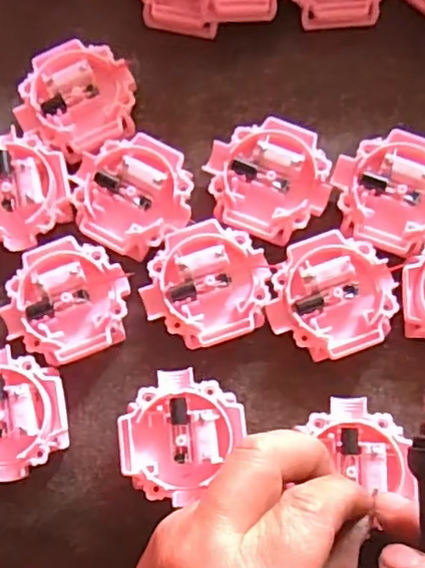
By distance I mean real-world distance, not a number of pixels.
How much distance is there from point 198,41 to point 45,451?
207 mm

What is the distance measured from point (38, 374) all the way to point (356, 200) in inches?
6.19

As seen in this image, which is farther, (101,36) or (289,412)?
(101,36)

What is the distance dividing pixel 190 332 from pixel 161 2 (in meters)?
0.160

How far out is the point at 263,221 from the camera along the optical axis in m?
0.274

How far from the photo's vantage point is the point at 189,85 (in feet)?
1.023

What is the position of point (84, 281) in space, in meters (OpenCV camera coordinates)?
(-0.056, 0.000, 0.270)

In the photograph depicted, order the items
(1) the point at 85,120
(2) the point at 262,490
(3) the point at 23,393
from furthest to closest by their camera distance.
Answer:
1. (1) the point at 85,120
2. (3) the point at 23,393
3. (2) the point at 262,490

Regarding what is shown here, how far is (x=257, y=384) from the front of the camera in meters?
0.267

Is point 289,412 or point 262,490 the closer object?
point 262,490

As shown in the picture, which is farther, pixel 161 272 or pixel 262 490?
pixel 161 272

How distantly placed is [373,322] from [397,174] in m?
0.067

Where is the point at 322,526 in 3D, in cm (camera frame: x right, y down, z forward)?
(3.6, 7.9, 19.1)

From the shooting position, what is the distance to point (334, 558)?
0.692 ft

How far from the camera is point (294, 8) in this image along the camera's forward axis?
311 mm

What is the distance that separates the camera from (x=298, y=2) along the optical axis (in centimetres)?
30.8

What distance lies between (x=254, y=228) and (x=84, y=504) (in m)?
0.141

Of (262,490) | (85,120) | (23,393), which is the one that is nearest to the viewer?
(262,490)

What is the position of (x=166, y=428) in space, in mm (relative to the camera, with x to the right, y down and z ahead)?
(-19, 60, 250)

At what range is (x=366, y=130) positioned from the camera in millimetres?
299

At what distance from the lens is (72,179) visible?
0.287 meters

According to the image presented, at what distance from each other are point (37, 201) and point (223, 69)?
0.111 meters

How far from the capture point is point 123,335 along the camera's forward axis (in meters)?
0.271
